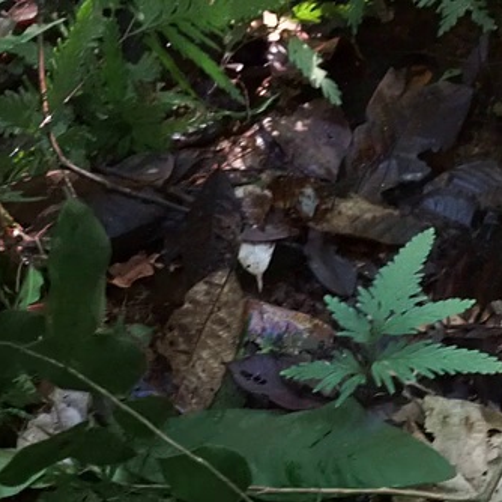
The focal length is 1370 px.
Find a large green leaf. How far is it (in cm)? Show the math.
Position in the image: (313, 448)
Edge pixels: (166, 430), (451, 466)
Apparent span = √((451 − 166)² + (466 − 430)²) = 287 px
Physical span ≈ 13.1 cm
Distance from the camera = focal length × physical span ÷ apparent span = 1370 × 13.1 ÷ 287 = 62.5 cm
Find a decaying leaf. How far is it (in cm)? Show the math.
Position in the image: (203, 338)
Edge pixels: (182, 409), (224, 269)
Apparent span = √((224 − 182)² + (409 − 269)²) = 146 px
Physical span ≈ 8.2 cm
Distance from the camera = focal length × physical span ÷ apparent span = 1370 × 8.2 ÷ 146 = 76.9 cm
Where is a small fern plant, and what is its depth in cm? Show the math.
Position in the image: (393, 334)
Edge pixels: (293, 379), (471, 301)
Apparent span = √((471 − 293)² + (379 − 301)²) = 194 px
Physical span ≈ 9.2 cm
Distance from the camera = focal length × physical span ÷ apparent span = 1370 × 9.2 ÷ 194 = 65.0 cm
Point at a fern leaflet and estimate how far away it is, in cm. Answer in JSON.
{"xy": [429, 362], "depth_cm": 63.6}
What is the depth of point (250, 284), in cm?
80.0
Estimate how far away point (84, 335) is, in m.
0.564
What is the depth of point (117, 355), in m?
0.570
